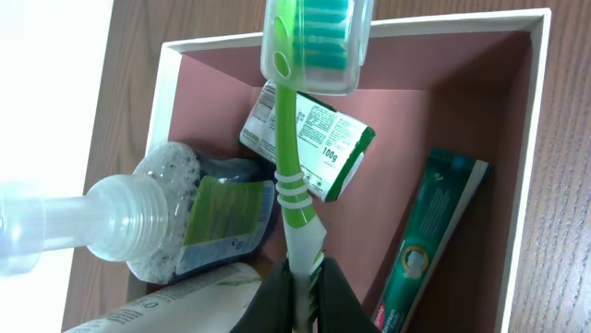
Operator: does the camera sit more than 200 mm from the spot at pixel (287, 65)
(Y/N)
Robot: N
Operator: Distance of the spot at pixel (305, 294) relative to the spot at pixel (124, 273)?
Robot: 337 mm
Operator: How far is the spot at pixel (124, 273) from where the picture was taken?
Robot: 338 mm
